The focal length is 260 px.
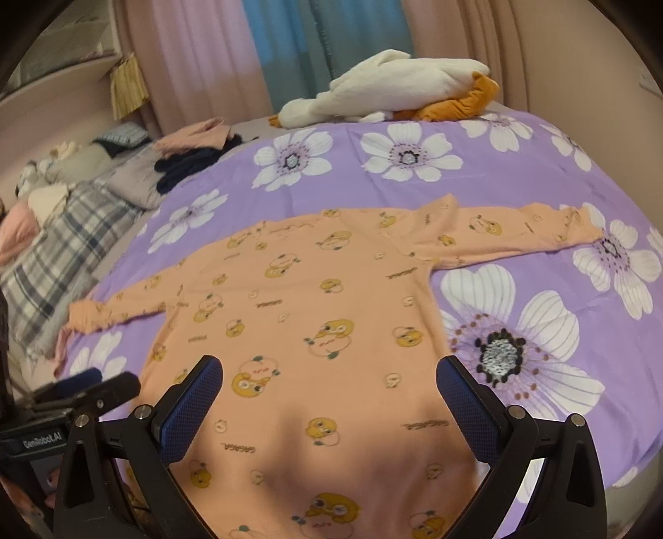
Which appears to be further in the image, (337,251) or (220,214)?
(220,214)

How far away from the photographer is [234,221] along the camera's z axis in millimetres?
485

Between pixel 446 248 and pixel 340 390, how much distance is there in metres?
0.207

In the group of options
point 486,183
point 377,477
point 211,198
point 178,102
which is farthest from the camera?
point 178,102

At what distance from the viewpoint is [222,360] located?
9.38 inches

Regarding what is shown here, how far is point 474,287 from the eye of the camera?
9.46 inches

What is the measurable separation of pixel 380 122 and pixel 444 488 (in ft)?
2.483

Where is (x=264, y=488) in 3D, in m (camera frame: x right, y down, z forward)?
(-0.050, 0.153, 0.143)

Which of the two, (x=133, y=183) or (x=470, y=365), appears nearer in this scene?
(x=470, y=365)

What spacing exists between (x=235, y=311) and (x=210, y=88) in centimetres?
152.6

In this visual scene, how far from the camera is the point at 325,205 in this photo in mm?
432

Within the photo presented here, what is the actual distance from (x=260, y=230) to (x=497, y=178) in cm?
46.0

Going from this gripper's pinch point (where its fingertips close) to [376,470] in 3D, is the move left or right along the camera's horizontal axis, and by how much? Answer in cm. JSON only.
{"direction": "right", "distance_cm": 3.0}

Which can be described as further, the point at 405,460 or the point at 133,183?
the point at 133,183

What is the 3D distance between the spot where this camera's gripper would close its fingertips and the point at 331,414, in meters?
0.082

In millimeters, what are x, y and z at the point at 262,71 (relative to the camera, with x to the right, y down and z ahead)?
(-381, -1177, 1012)

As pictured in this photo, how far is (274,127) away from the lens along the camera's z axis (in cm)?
92.1

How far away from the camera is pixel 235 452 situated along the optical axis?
166 mm

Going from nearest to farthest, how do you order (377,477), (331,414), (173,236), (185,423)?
(185,423)
(377,477)
(331,414)
(173,236)

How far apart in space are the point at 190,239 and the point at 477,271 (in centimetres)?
52.9

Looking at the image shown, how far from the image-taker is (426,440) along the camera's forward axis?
0.148 metres

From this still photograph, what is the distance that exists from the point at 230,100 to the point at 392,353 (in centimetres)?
158.6

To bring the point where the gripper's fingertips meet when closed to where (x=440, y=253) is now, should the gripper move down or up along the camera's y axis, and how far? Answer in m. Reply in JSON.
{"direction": "up", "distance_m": 0.073}

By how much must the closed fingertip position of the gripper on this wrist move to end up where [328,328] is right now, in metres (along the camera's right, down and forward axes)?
(-0.004, 0.006, 0.115)

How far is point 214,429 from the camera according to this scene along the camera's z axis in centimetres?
18.3

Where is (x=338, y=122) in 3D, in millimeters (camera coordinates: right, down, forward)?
(27, -561, 758)

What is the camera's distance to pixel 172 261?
0.438m
